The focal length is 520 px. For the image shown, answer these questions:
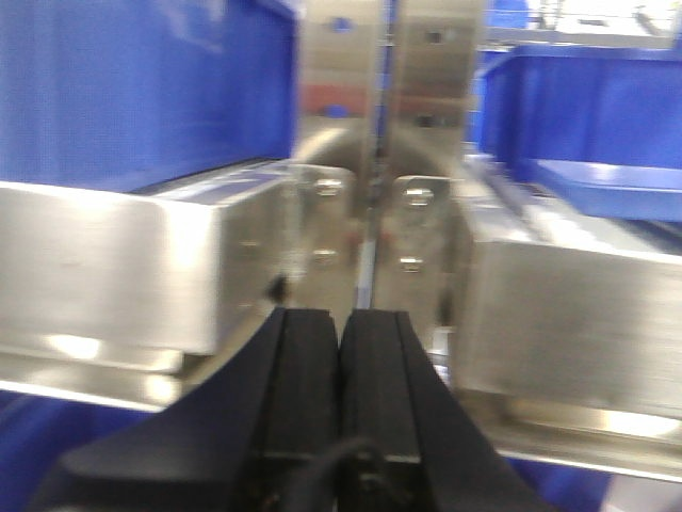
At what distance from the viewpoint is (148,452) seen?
62 mm

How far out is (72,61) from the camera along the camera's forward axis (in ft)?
0.878

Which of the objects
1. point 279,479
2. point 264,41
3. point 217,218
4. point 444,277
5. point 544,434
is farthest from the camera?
point 264,41

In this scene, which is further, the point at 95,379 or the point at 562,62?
the point at 562,62

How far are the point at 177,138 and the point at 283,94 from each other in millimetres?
391

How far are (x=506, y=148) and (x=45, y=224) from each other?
0.660 metres

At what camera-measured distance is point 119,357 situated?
10.07 inches

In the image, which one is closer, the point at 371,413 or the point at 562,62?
the point at 371,413

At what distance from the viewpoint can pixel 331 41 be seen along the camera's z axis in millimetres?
305

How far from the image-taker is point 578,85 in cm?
66.1

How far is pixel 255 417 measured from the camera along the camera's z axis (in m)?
0.071

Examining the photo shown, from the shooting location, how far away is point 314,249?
1.162 ft

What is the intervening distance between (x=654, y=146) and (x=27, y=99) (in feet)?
2.199

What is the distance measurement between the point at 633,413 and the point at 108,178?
0.290m

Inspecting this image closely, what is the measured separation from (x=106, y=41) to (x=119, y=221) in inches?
5.11

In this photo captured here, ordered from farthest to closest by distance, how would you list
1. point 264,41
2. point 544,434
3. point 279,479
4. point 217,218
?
point 264,41
point 544,434
point 217,218
point 279,479

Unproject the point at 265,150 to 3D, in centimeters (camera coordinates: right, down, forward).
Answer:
(-7.6, -9.9, 63.6)

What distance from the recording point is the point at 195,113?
1.431 ft

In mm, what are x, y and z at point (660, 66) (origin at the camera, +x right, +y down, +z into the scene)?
(389, -195, 620)

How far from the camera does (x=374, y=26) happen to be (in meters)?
0.300

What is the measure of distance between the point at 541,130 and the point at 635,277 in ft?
1.743

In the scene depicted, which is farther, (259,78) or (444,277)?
(259,78)

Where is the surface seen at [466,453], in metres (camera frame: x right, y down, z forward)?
(0.018, 0.029, 0.070)
